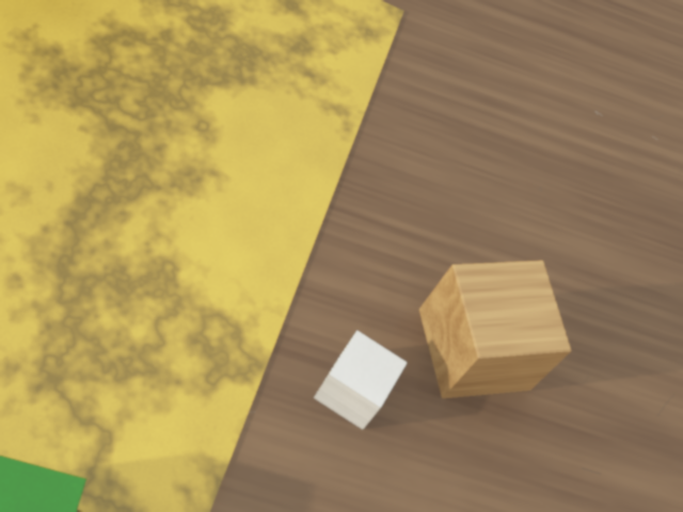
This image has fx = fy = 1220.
depth of the block @ x=493, y=329 I'd say 43.5 cm.
I'd like the distance from the camera to the cube @ x=360, y=380. I'd say 42.8 cm.
the depth at the surface at x=527, y=354? It's 43.5 cm away.
is the surface at x=51, y=490 more distant from the lens than the surface at x=416, y=302
Answer yes or no. no
Is the camera closer to the surface at x=8, y=427 than to the surface at x=372, y=228? Answer yes or no. yes
Estimate how far from the lens the surface at x=528, y=219 is. Roughly 51.3 cm.
Find the distance between the surface at x=568, y=274 and the camera. The surface at x=568, y=274 sits about 50.4 cm away.
